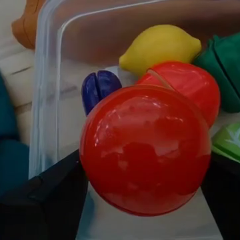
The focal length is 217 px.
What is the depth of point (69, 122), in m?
0.192
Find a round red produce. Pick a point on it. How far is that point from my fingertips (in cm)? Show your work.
Where the fingertips would meet: at (143, 159), depth ~ 11.0 cm
Round red produce: at (109, 167), depth ~ 7.6 cm
Ahead = object depth - fingertip depth = 7.6 - 11.0 = -3.4 cm
Right of the fingertips ~ -1.5 cm
Down from the fingertips ~ -0.3 cm
Straight-line distance = sqrt(ahead**2 + right**2 + down**2) = sqrt((-3.4)**2 + (-1.5)**2 + (-0.3)**2) = 3.7 cm
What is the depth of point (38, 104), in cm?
12.3
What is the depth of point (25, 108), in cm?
20.4
